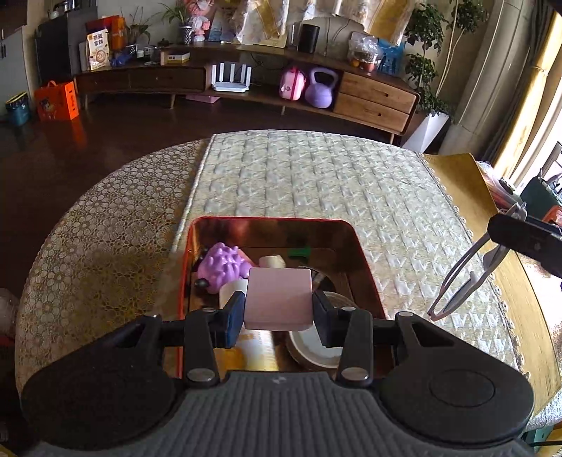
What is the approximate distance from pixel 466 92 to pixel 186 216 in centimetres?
197.1

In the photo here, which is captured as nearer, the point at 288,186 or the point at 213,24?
the point at 288,186

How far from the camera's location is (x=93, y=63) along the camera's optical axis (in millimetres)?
1286

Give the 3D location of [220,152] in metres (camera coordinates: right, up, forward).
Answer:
(-0.107, 0.151, 0.460)

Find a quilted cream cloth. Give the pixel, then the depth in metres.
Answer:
(316, 183), 0.443 metres

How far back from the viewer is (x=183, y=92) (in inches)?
58.54

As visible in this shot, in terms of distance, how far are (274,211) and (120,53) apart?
206.6 centimetres

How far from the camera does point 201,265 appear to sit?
248mm

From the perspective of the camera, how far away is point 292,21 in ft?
4.137

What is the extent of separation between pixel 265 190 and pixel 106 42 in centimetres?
210.2

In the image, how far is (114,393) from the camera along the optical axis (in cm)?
4.6

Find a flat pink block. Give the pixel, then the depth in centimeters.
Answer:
(279, 297), 13.9 centimeters

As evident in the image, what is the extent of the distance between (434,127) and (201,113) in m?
1.605

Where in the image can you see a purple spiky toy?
(220, 264)

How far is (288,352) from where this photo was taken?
223 mm

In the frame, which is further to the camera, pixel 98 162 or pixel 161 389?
pixel 98 162

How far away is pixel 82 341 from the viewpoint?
0.212 m

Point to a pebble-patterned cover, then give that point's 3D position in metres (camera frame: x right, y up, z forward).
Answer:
(98, 225), at (-0.259, 0.013, 0.317)

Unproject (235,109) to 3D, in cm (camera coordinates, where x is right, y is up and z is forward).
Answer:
(-30.0, 87.9, 169.1)

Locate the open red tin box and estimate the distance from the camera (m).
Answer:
[270, 220], 0.284 m

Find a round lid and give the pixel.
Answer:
[316,348]

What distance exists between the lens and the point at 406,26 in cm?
110.3

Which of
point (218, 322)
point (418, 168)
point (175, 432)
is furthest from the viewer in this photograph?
point (418, 168)
